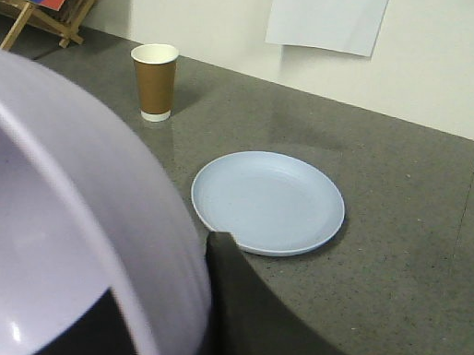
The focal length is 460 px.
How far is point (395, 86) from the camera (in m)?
0.898
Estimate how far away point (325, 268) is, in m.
0.592
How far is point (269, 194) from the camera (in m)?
0.701
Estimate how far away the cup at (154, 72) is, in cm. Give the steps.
Physical size ≈ 14.7 cm
Edges: (154, 43), (154, 121)
Size in the image = 121 − 43 = 78 px
Depth = focal length × physical size ÷ size in the image = 460 × 14.7 ÷ 78 = 86.7 cm
